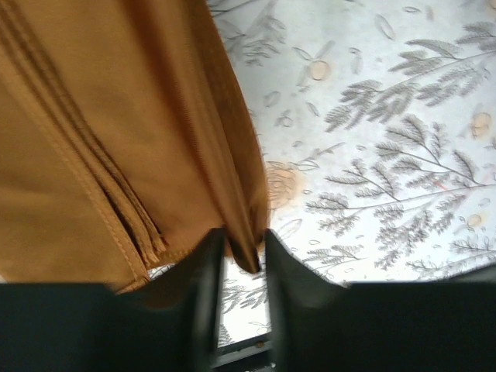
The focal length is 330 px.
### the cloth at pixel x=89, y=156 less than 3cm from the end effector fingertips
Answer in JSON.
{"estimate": false}

